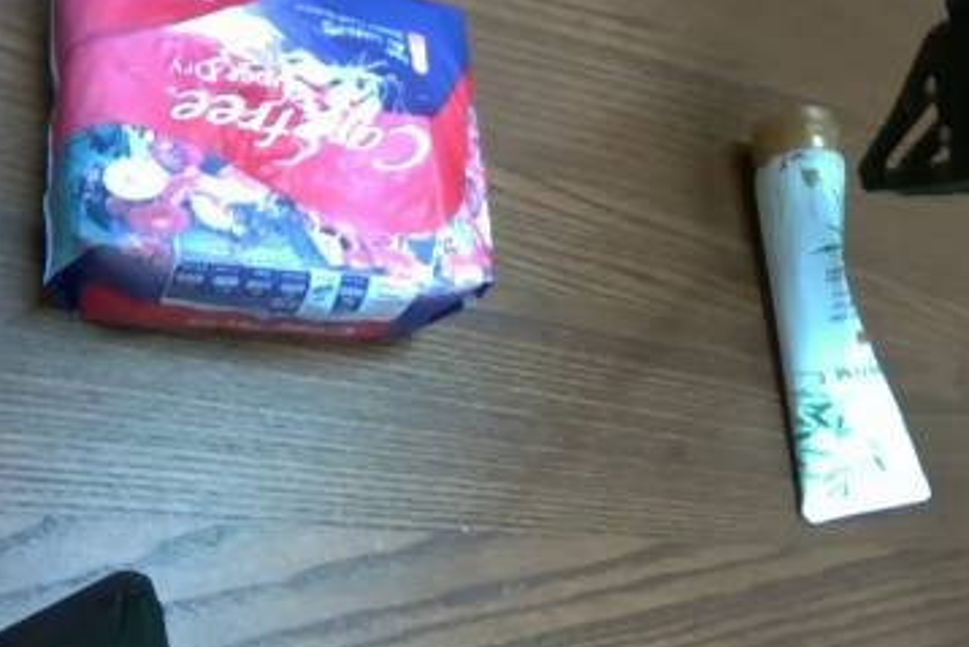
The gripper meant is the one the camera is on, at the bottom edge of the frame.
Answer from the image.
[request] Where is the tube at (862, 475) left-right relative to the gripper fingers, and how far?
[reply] Right: 4.8 inches
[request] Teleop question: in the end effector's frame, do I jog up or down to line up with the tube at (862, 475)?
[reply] Down
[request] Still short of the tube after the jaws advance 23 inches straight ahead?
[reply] No
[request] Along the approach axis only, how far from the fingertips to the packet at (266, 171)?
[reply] About 7.0 inches
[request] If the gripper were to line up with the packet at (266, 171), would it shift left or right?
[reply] Left
